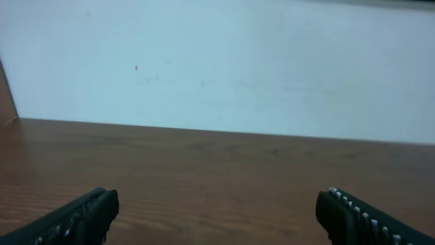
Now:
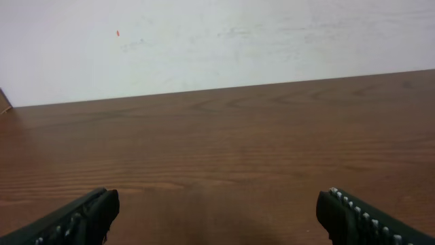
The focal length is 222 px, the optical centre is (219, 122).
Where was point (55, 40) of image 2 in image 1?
[77, 64]
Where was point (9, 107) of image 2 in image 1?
[16, 117]
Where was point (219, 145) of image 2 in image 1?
[214, 190]
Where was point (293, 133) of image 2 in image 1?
[286, 188]
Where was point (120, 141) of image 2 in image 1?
[119, 171]
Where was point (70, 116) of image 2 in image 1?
[73, 135]
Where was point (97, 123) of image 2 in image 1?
[99, 147]
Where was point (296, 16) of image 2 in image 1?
[299, 78]
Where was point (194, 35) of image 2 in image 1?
[205, 79]
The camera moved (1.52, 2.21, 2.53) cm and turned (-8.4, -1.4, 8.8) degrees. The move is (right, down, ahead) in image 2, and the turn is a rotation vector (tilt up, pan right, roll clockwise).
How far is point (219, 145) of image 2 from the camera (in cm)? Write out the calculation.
Match in image 1: (214, 190)
Lens distortion: small
With the camera's turn undone = (214, 190) rotated by (8.4, 1.4, -8.8) degrees = (227, 155)
Disparity in y = 155 - 145 = 10 px
Pixels from centre = 155 - 122 = 33 px
Depth = (focal length * move down - pixels from centre * move ahead) / disparity = (222 * 2.21 - 33 * 2.53) / 10 = (490.62 - 83.49) / 10 = 407.13 / 10 = 40.7 cm
